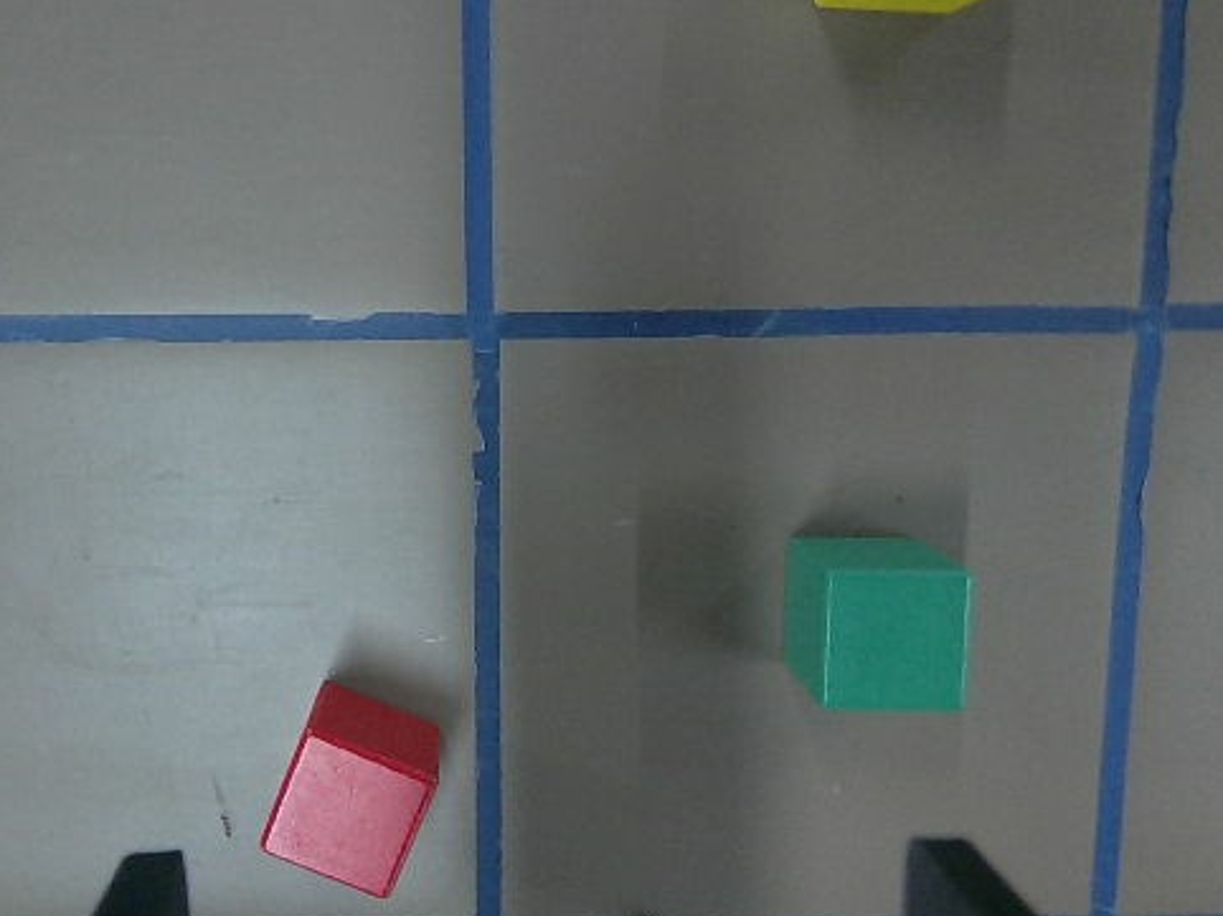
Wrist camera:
The red block at pixel (364,775) is roughly 4.9 cm across.
The estimated depth of the red block at pixel (364,775) from the camera is 40.6 cm.
